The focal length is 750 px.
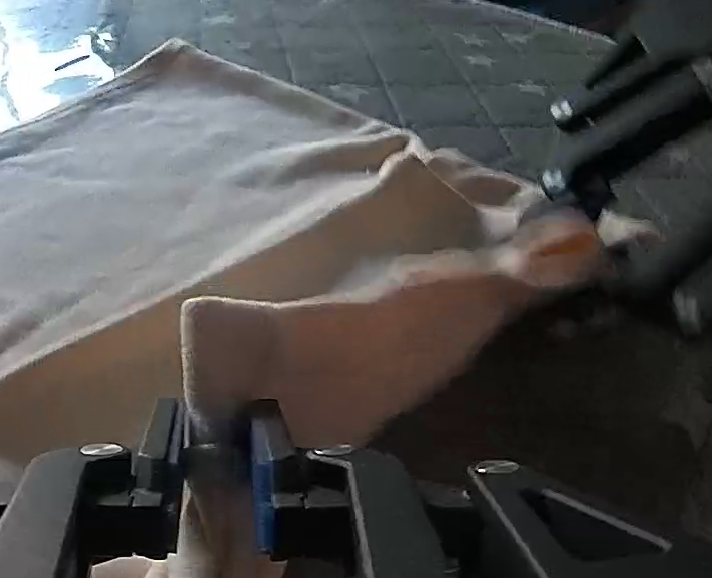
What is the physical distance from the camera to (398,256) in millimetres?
263

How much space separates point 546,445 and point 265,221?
146 millimetres

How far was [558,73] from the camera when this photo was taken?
0.451 meters

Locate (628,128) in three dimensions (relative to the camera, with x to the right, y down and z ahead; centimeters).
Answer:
(8.7, -4.8, 21.8)

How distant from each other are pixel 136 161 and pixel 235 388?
21.6 centimetres

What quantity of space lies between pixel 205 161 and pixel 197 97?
7.1 centimetres

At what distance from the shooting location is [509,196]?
29.3 cm

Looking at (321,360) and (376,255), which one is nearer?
(321,360)

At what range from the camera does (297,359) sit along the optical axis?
0.527 ft

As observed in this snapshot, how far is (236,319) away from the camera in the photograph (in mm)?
153

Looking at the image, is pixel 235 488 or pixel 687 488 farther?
pixel 687 488

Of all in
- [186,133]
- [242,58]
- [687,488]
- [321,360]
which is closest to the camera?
[321,360]

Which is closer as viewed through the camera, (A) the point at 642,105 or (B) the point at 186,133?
(A) the point at 642,105

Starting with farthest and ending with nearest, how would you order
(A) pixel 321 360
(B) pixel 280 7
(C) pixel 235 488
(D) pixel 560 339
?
(B) pixel 280 7 > (D) pixel 560 339 > (A) pixel 321 360 > (C) pixel 235 488

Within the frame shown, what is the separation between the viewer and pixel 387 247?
266mm

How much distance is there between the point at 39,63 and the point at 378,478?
45.1 centimetres

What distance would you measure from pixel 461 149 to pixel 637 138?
0.153 m

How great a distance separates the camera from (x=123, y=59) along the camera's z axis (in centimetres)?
45.5

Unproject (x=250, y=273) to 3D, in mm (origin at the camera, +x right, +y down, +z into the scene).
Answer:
(-35, -5, 248)

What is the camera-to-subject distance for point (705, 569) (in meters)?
0.071

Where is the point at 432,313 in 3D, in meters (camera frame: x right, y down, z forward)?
(0.019, 0.006, 0.181)

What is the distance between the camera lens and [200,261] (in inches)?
10.93

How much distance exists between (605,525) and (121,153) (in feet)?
1.014
